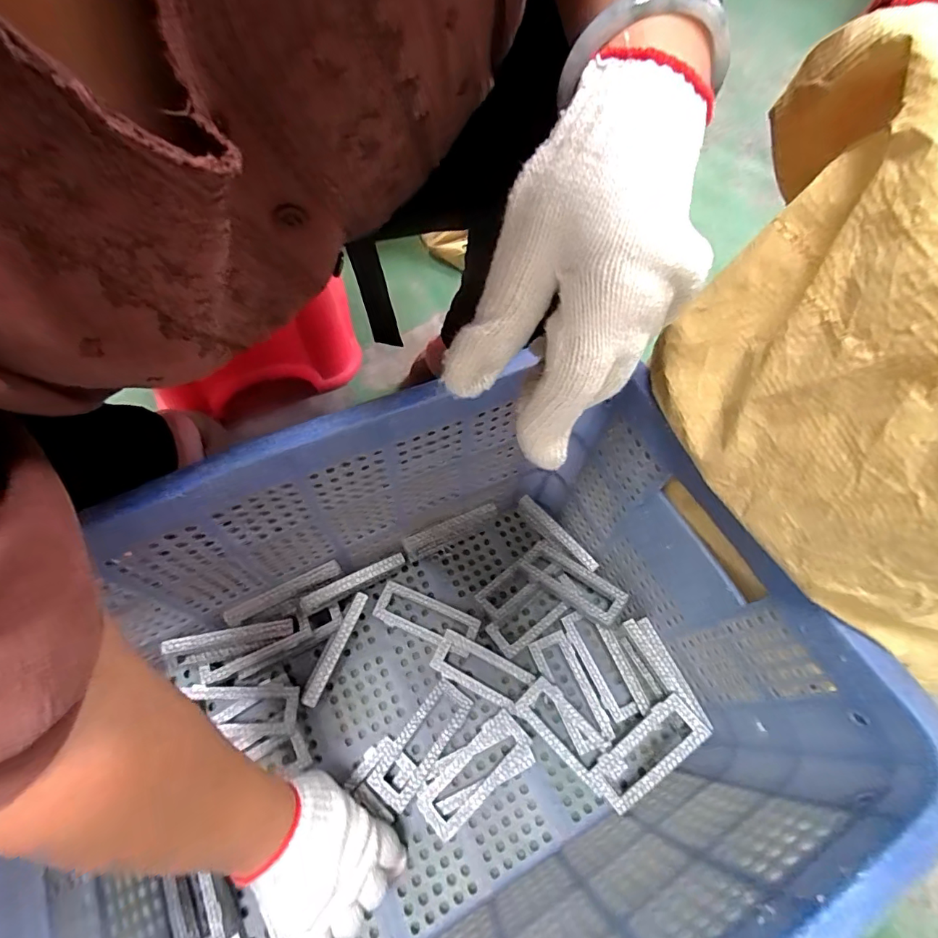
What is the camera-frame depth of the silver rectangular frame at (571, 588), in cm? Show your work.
Edge pixels: (528, 551), (620, 614)
Actual span across the line of sight ≈ 12.1 cm
Span in the image = √((620 − 528)² + (614 − 551)²) = 112 px
Focal length ≈ 480 px
Distance = focal length × actual span / span in the image = 480 × 12.1 / 112 = 51.9 cm
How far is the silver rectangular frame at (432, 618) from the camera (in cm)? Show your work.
Edge pixels: (378, 598), (474, 640)
Actual span across the line of sight ≈ 11.4 cm
Span in the image = √((474 − 378)² + (640 − 598)²) = 105 px
Distance = focal length × actual span / span in the image = 480 × 11.4 / 105 = 52.1 cm
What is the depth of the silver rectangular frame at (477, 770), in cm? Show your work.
Edge pixels: (424, 820), (523, 729)
Actual span across the line of sight ≈ 12.5 cm
Span in the image = √((523 − 424)² + (820 − 729)²) = 134 px
Distance = focal length × actual span / span in the image = 480 × 12.5 / 134 = 44.8 cm
